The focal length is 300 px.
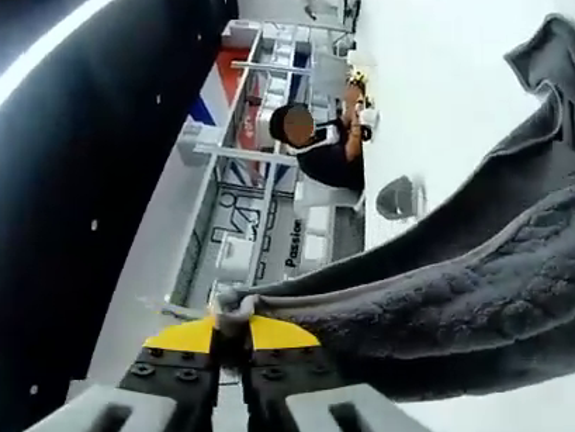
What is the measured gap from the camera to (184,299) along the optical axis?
2396mm

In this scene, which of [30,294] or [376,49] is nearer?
[376,49]

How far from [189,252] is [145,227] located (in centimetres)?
86.9

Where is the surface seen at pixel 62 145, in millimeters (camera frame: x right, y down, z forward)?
(-1748, -515, 1781)

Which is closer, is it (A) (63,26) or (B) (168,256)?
(A) (63,26)

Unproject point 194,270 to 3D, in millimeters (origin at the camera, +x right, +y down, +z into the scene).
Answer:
(-850, 526, 2644)

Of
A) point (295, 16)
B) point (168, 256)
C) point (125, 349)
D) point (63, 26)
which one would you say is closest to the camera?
point (63, 26)

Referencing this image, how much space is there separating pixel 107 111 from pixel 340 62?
2459 mm

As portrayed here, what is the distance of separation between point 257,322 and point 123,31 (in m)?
3.196

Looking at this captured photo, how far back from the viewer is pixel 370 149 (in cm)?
129.1

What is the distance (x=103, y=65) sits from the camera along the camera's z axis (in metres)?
2.055

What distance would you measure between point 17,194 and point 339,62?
325.0cm

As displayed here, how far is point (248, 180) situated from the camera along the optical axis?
3.224 metres

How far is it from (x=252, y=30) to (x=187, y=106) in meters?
1.849

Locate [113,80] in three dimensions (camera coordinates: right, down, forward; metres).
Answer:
(-1.629, -1.264, 2.236)

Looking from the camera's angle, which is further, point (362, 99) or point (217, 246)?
point (217, 246)

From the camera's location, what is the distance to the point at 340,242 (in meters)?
2.833

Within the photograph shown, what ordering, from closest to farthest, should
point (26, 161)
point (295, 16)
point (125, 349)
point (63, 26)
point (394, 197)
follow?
point (394, 197) < point (63, 26) < point (26, 161) < point (125, 349) < point (295, 16)

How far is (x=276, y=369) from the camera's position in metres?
0.076

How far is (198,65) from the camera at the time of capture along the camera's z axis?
3951 mm

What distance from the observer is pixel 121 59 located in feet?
7.479

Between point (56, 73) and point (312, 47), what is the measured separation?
3688 mm

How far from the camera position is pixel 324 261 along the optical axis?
232.1cm
